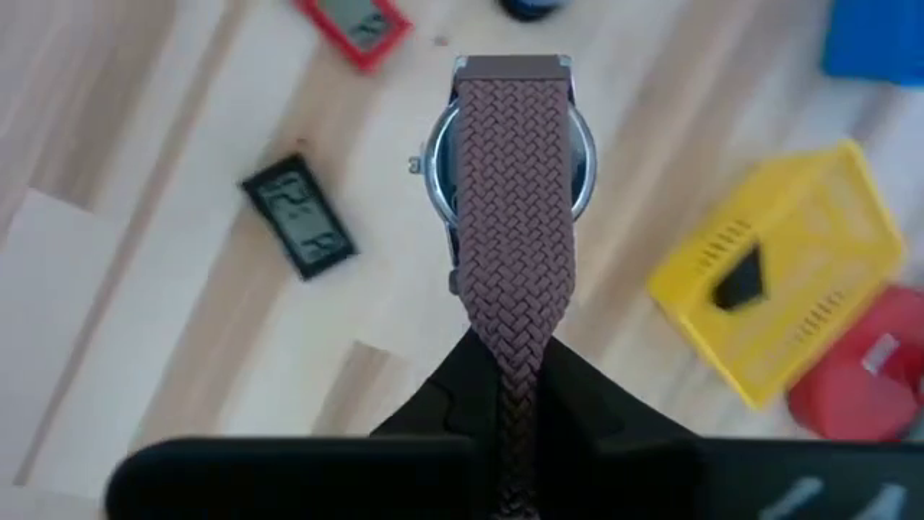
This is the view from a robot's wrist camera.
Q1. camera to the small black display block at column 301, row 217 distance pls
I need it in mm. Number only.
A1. 245

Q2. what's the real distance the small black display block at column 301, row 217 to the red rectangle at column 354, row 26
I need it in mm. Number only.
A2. 100

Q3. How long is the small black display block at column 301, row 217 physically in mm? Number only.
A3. 61

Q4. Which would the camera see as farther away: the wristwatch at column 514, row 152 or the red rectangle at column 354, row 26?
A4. red rectangle

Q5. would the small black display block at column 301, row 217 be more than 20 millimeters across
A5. yes

